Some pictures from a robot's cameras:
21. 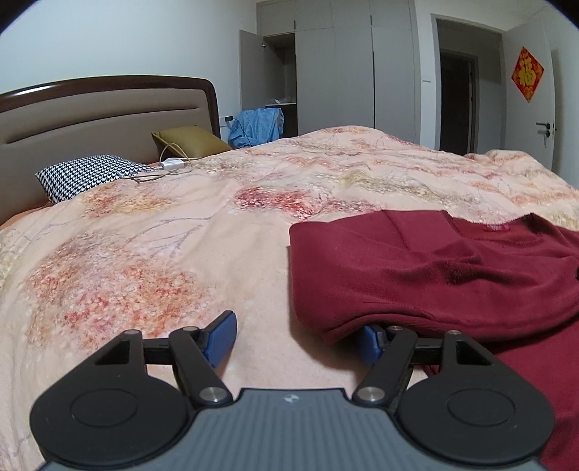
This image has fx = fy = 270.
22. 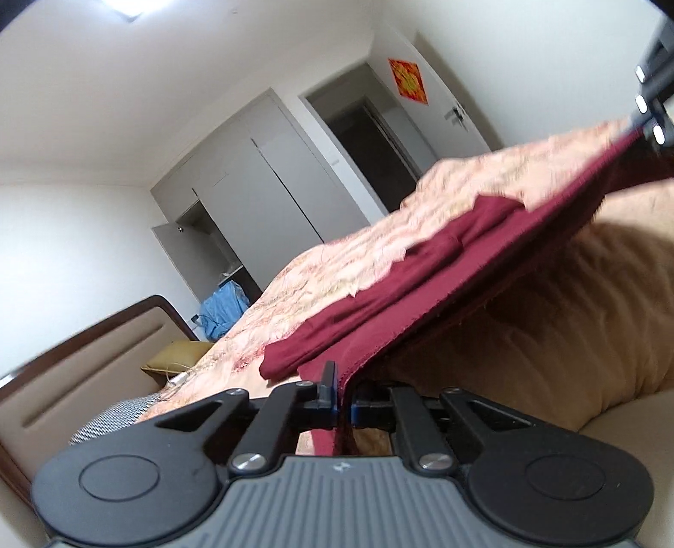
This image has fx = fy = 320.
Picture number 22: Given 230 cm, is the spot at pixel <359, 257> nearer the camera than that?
yes
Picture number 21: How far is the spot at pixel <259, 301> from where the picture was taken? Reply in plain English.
The range from the camera to the spot at pixel <259, 301> is 19.1 cm.
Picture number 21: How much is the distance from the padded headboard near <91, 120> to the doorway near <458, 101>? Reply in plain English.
The Euclidean distance from the padded headboard near <91, 120> to the doorway near <458, 101> measures 444.1 cm.
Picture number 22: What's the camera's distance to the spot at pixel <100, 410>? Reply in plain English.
In camera coordinates, the spot at pixel <100, 410> has a depth of 115.8 cm.
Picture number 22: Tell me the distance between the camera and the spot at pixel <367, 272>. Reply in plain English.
The z-distance from the camera to the spot at pixel <367, 272> is 77.6 cm.
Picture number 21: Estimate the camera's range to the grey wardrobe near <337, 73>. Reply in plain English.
The camera is separated from the grey wardrobe near <337, 73> by 232.7 cm.
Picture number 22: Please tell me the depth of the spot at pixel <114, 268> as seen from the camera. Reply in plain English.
The camera is separated from the spot at pixel <114, 268> by 214.3 cm.
